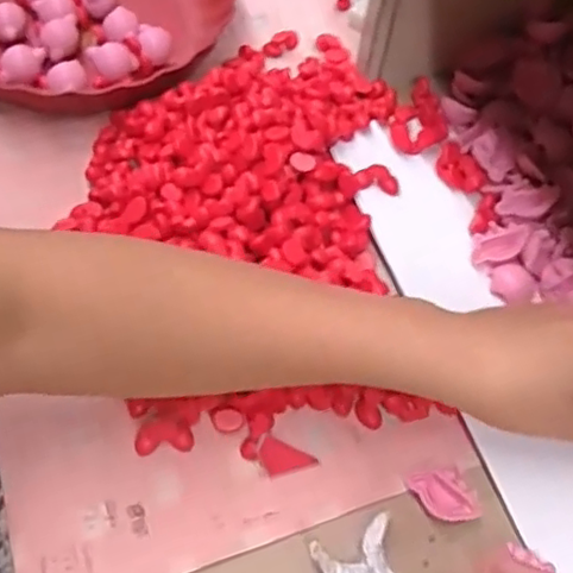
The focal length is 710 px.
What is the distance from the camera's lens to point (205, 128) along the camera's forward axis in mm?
469

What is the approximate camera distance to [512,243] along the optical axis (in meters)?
0.45

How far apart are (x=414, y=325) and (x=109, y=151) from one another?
0.847 ft

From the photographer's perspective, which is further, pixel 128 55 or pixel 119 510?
pixel 128 55

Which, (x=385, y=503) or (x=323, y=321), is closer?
(x=323, y=321)

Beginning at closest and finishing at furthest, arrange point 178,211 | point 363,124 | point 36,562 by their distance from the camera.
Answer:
1. point 36,562
2. point 178,211
3. point 363,124

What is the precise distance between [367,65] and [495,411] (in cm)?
27.7

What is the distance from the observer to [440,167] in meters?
0.48

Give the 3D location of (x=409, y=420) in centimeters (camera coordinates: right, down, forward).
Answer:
(6.9, 7.4, 42.0)

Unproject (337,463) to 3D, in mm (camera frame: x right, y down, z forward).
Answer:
(27, 95, 408)

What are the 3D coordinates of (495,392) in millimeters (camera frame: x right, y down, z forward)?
(96, 48, 343)

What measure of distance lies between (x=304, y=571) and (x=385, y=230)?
0.682ft

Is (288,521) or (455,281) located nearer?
(288,521)

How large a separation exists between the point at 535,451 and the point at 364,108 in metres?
0.25

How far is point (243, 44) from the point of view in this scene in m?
0.55

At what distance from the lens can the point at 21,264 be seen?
30.4cm

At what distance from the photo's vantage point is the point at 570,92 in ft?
1.61

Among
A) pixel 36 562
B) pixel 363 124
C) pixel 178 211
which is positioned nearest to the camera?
pixel 36 562

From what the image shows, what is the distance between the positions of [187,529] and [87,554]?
0.05 meters

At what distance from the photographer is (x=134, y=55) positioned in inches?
20.75

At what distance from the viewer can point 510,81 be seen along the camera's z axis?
503mm

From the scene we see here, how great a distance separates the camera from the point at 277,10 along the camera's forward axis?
0.59 m

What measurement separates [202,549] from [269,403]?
0.08 m
